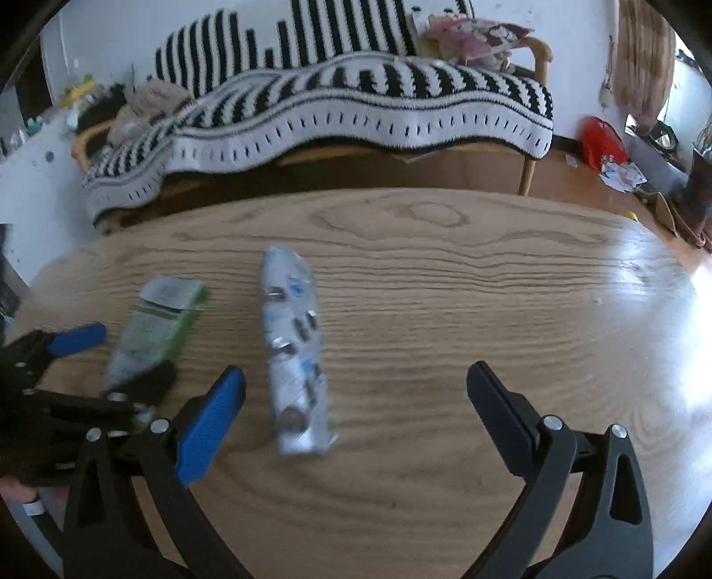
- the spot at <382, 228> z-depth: 187 mm
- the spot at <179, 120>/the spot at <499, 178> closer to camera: the spot at <179, 120>
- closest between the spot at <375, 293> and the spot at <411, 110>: the spot at <375, 293>
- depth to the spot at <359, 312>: 148 mm
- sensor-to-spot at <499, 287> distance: 148 mm
